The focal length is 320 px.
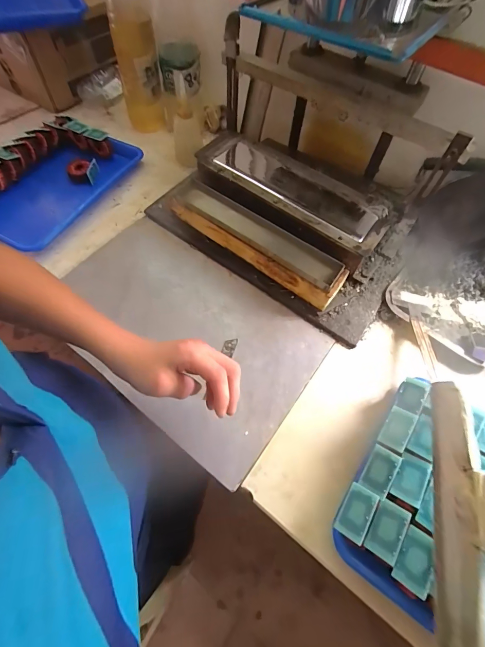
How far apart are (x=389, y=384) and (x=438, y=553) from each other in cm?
21.4

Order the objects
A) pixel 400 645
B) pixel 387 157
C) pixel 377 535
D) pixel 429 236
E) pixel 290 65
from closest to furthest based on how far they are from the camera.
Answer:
pixel 377 535, pixel 290 65, pixel 387 157, pixel 429 236, pixel 400 645

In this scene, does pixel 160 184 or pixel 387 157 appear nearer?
pixel 387 157

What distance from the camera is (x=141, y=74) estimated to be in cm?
62.0

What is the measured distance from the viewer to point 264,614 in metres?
0.965

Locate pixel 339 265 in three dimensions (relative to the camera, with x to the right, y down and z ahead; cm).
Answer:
(14.9, -9.1, 48.7)

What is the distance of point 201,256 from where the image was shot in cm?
57.3

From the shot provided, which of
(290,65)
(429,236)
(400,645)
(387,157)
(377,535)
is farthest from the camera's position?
(400,645)

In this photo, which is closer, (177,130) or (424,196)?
(424,196)

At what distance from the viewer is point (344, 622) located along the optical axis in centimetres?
88.7

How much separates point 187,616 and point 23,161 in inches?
46.54

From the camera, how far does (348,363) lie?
0.494m

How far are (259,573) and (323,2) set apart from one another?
3.977 ft

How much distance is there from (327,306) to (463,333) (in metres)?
0.228

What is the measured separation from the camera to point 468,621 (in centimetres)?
27.6

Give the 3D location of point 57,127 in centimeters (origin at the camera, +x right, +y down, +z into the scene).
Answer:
(-40.8, -43.6, 67.8)

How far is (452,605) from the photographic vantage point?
28.7 centimetres

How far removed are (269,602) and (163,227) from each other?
1048 millimetres

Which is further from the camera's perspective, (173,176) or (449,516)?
(173,176)

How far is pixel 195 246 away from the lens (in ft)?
1.904

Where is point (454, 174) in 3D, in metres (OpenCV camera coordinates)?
(0.350, -0.249, 0.506)

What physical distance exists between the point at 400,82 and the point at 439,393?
0.446 meters

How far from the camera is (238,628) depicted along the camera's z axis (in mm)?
964
